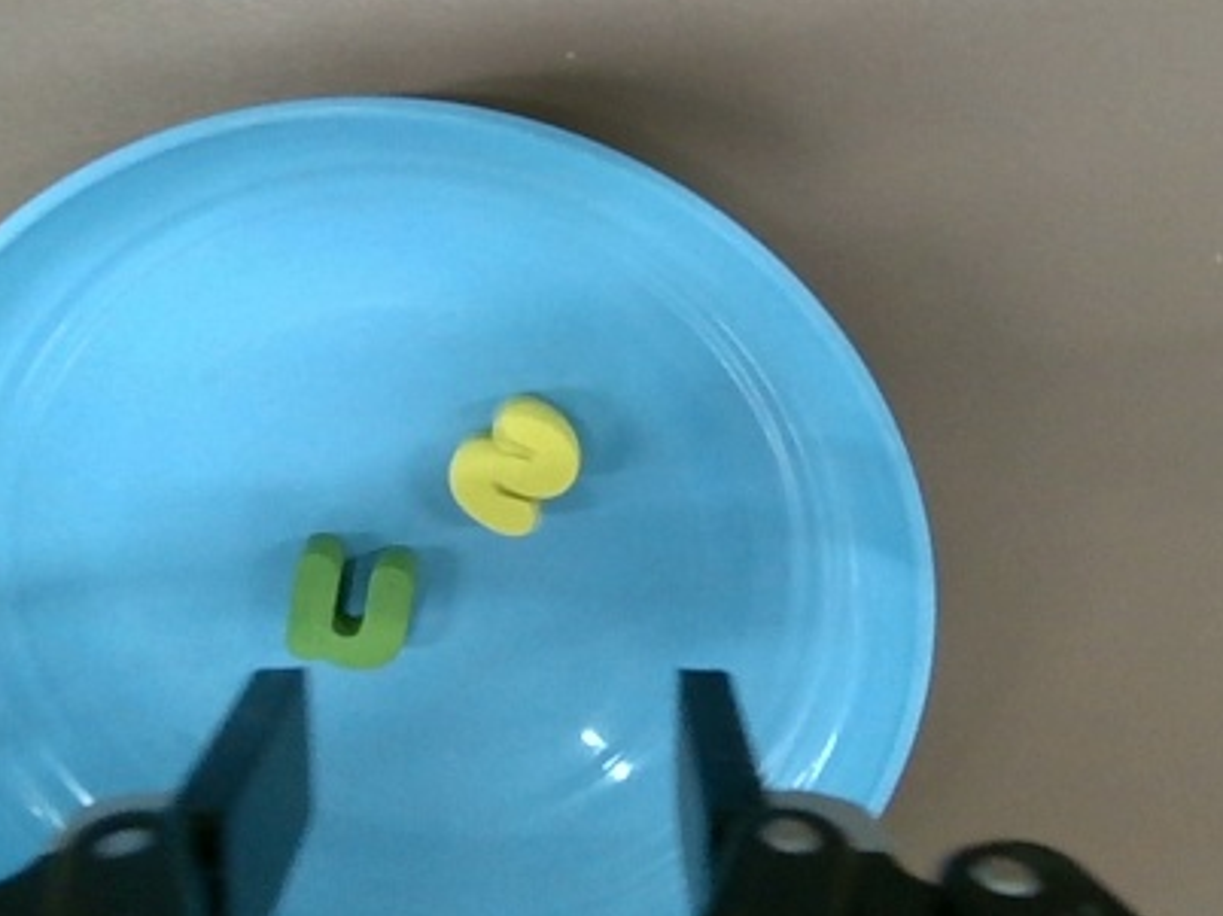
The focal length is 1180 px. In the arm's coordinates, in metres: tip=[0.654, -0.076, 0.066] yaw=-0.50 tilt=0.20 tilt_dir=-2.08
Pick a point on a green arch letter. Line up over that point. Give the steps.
Green arch letter: pixel (351, 601)
Going straight down, the gripper lands at: (508, 523)
Gap right in the image ≈ -0.032 m
Gap up in the image ≈ -0.019 m
Image right, in the arm's axes = (cos(yaw), sin(yaw)) = (cos(-0.50), sin(-0.50)) = (0.878, -0.479)
Image up, in the arm's axes = (-sin(yaw), cos(yaw)) = (0.479, 0.878)
Move = gap right × image right + gap up × image up = -0.032 × (0.878, -0.479) + (-0.019) × (0.479, 0.878) = (-0.037, -0.001) m
New position = tip + move = (0.654, -0.076) + (-0.037, -0.001) = (0.617, -0.077) m
Distance to move = √((-0.037)² + (-0.001)²) = 0.037 m
Lined up before the move (within 0.02 m)? 0.037 ≥ 0.02, so no
